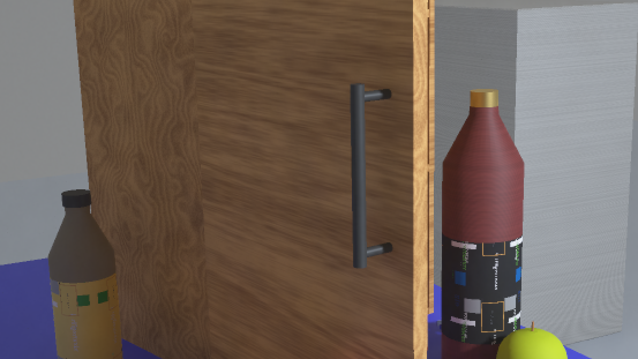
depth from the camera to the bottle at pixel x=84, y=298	104.8 centimeters
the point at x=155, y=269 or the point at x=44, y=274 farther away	The point at x=44, y=274
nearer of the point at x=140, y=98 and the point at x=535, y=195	The point at x=140, y=98
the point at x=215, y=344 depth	106.6 centimeters
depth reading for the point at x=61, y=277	104.6 centimeters
